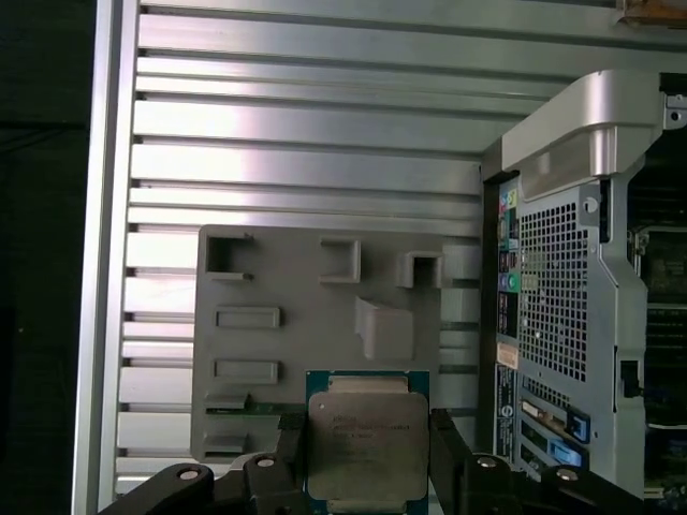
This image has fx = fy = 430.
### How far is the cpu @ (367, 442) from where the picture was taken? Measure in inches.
5.8 in.

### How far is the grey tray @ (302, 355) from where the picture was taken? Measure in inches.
14.9 in.

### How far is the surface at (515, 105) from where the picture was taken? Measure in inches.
15.9 in.

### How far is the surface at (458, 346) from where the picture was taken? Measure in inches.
15.5 in.

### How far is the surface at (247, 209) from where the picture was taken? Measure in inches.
15.2 in.

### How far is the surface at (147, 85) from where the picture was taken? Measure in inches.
15.1 in.

